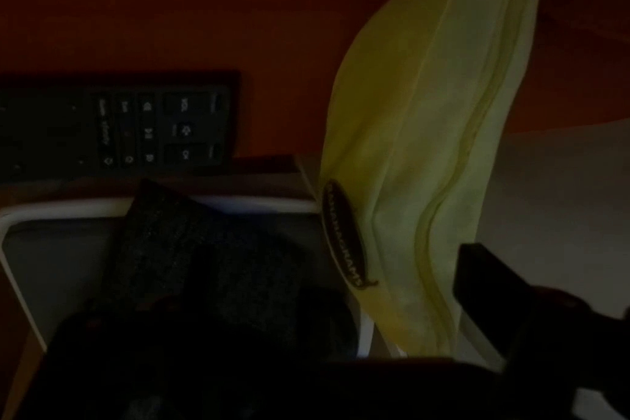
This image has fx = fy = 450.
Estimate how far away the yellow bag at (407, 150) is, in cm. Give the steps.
Actual size ≈ 7.0 cm
Opposite edges: (326, 130), (490, 172)
Apparent size = √((490 − 326)² + (172 − 130)²) = 169 px
Depth = focal length × actual size / apparent size = 450 × 7.0 / 169 = 18.6 cm
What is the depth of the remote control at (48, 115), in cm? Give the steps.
Actual size ≈ 4.2 cm
Opposite edges: (47, 76), (52, 178)
Apparent size = √((52 − 47)² + (178 − 76)²) = 102 px
Depth = focal length × actual size / apparent size = 450 × 4.2 / 102 = 18.5 cm
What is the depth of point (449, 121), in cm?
17.4
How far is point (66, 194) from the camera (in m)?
0.483
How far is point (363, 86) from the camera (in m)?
0.187
